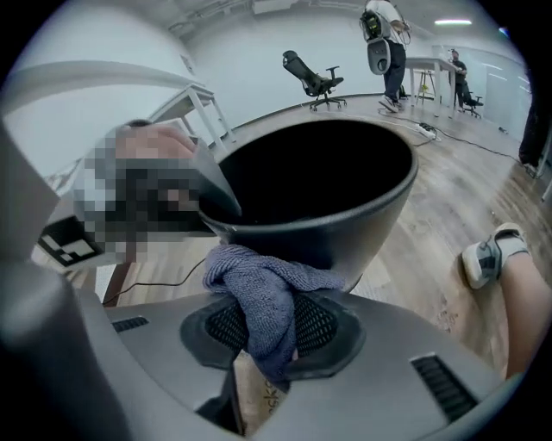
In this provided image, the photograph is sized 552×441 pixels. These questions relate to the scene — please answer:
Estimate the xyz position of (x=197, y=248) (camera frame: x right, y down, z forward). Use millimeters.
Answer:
(-294, 116, 441)

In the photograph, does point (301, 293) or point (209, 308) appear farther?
point (301, 293)

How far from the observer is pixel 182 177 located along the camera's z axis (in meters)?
0.082

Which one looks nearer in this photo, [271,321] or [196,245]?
[271,321]

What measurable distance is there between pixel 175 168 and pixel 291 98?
12.926 feet

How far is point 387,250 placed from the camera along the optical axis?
0.237 metres

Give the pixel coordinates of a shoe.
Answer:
(488, 255)

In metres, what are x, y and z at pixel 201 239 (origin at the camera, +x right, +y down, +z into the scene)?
(-0.289, 0.086, 0.466)

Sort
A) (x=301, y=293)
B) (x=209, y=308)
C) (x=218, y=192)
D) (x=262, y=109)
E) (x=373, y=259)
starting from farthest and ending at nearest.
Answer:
(x=262, y=109)
(x=373, y=259)
(x=218, y=192)
(x=301, y=293)
(x=209, y=308)

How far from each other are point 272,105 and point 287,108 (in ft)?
1.343

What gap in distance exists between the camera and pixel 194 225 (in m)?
0.134

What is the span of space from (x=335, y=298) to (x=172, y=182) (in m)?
0.137

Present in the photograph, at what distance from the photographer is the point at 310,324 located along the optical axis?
67 millimetres

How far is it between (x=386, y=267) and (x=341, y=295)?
25.0 centimetres

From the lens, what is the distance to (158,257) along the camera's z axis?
0.494m

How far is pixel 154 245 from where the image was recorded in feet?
1.880

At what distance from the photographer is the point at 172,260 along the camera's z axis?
1.446 feet

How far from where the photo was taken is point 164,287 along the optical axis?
35.8cm
